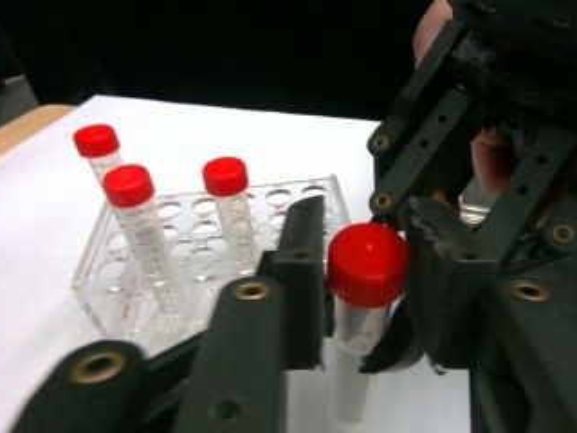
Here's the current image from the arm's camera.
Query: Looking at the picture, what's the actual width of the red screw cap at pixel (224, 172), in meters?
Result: Best guess: 0.019 meters.
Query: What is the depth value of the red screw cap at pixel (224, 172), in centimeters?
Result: I'd estimate 18.4 centimeters.
